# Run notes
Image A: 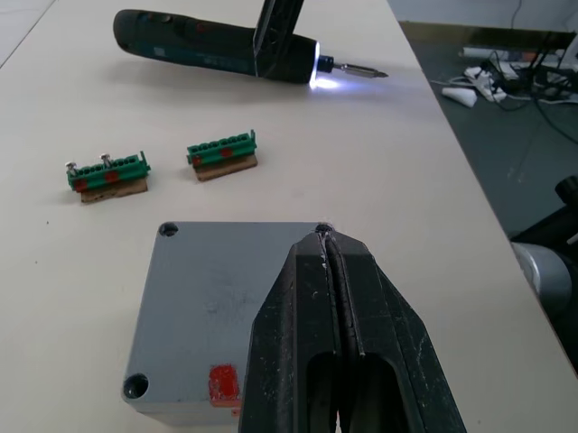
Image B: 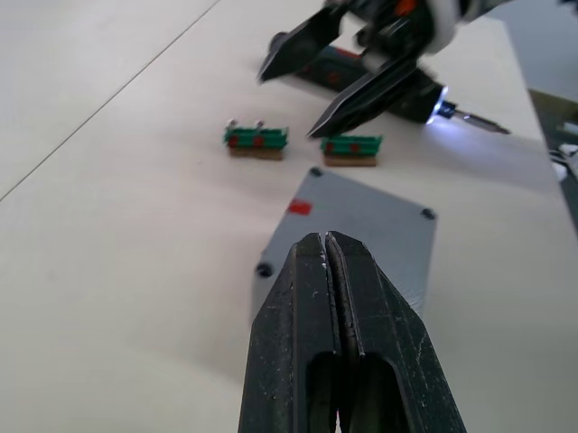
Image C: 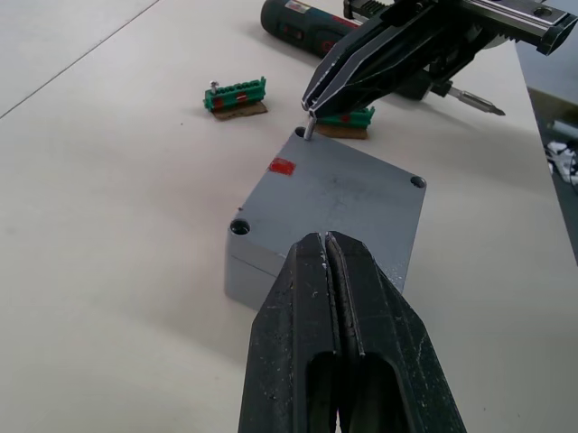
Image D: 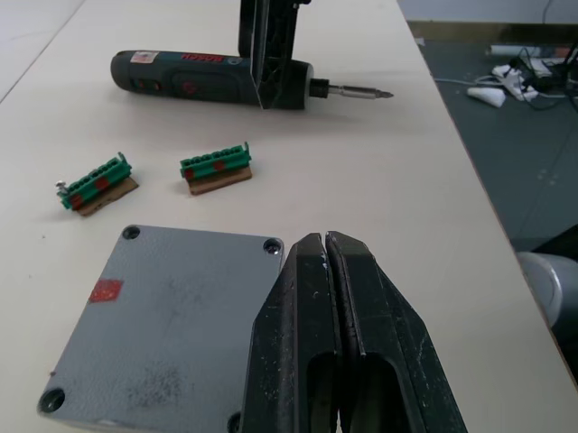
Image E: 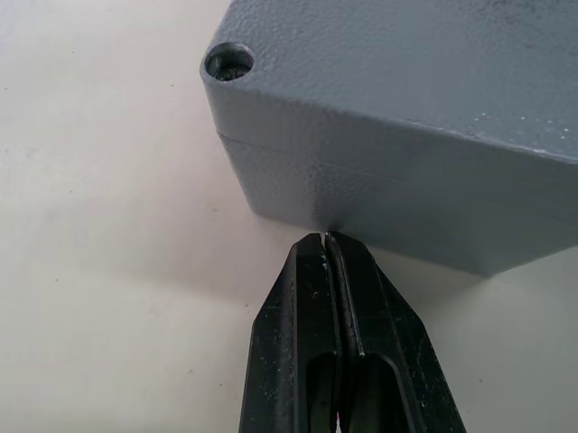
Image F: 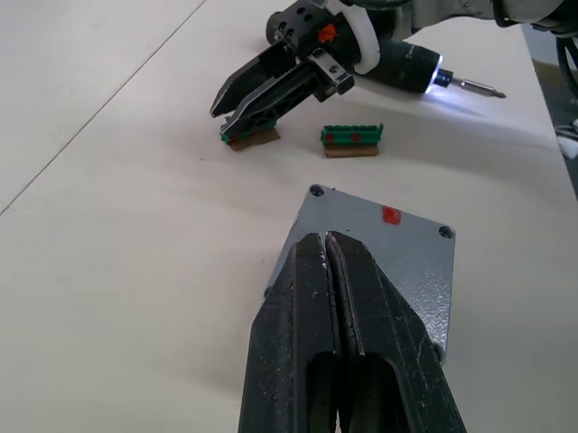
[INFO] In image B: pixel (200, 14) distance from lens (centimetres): 39.4
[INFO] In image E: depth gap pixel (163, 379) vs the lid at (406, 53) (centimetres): 3.1
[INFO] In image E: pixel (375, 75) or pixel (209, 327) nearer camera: pixel (375, 75)
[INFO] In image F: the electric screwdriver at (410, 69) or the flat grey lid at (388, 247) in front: flat grey lid
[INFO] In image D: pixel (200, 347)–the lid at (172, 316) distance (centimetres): 1.6
